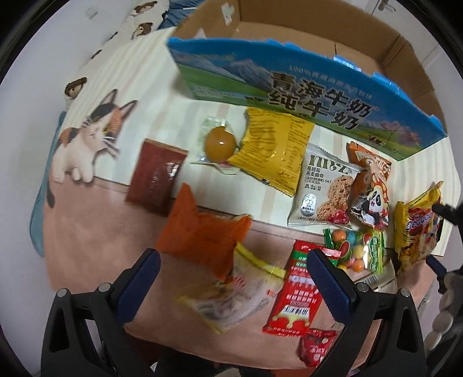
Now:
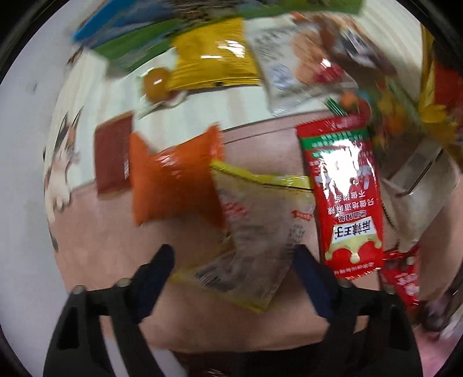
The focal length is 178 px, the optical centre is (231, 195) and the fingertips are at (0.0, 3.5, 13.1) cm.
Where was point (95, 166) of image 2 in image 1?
[133, 177]
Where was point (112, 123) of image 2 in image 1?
[164, 149]
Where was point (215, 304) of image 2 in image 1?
[189, 318]
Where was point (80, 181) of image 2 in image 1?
[111, 177]
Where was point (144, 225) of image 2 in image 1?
[163, 253]
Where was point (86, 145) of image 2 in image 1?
[129, 149]
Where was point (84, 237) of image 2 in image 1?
[93, 221]
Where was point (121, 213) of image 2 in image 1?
[141, 227]
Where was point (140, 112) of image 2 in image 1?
[194, 158]
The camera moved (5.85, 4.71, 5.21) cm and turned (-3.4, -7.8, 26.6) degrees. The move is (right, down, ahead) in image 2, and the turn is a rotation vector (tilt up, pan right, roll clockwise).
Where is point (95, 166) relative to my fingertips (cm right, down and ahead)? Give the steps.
In image 1: (133, 177)
Lens distortion: too large to triangulate
Depth by eye ≈ 15.8 cm
Right of the camera ≈ -15.5 cm
Down from the camera ≈ -3.4 cm
Offset = (right, down, depth) - fingertips = (-15.5, -3.4, 15.8) - (0.0, 3.5, 13.1) = (-15.5, -6.9, 2.7) cm
If I closed now, would that point be between the fingertips? no
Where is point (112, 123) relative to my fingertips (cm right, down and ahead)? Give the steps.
In image 1: (164, 149)
Lens distortion: too large to triangulate
Depth by eye ≈ 15.4 cm
Right of the camera ≈ -13.3 cm
Down from the camera ≈ -8.1 cm
Offset = (right, down, depth) - fingertips = (-13.3, -8.1, 15.4) - (0.0, 3.5, 13.1) = (-13.3, -11.6, 2.3) cm
If I closed now, would that point be between the fingertips? no
